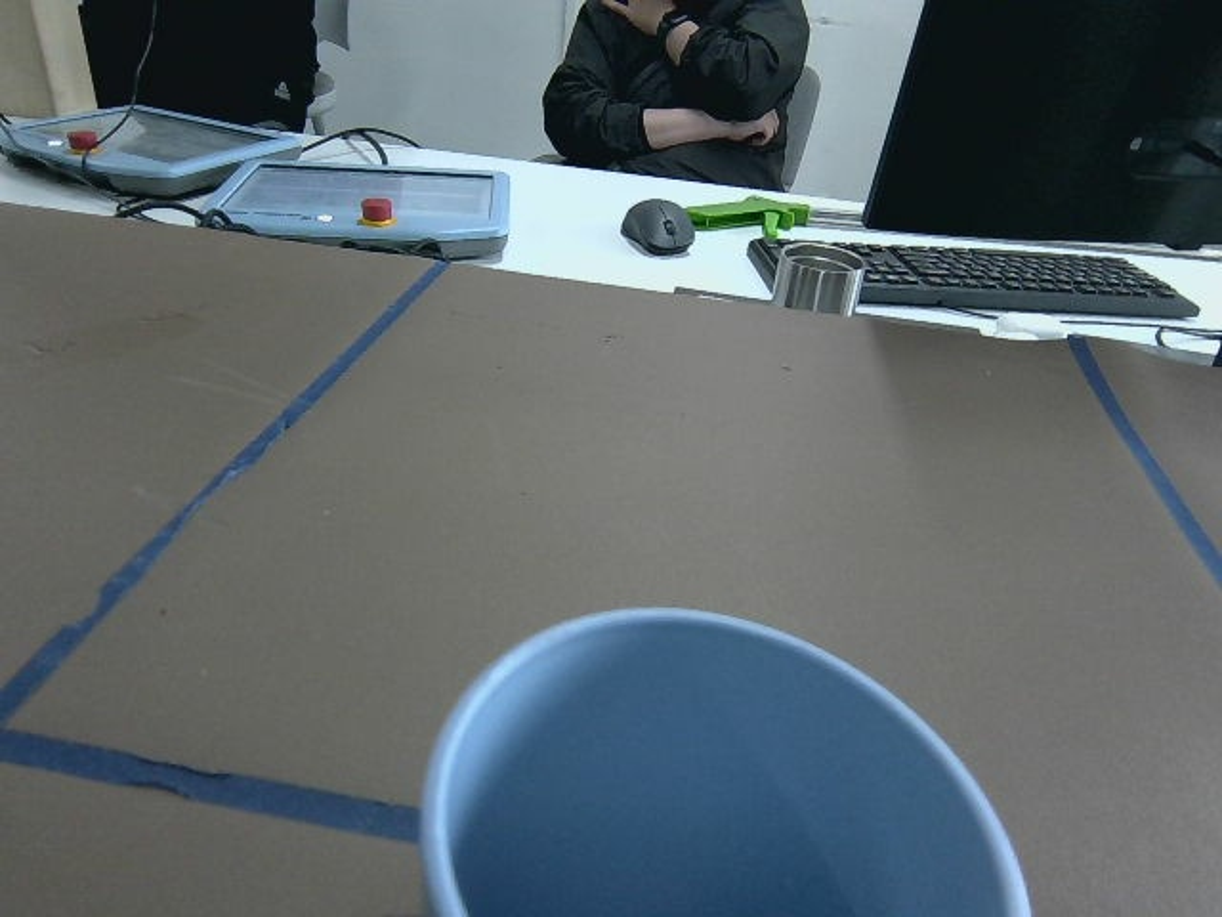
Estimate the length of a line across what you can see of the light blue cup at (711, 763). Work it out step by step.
True size ≈ 7.3 cm
Opposite edges: (430, 763), (959, 763)
Size in the image = 959 − 430 = 529 px
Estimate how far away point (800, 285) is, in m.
0.586
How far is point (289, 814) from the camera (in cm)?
23.0
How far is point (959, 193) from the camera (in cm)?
59.5
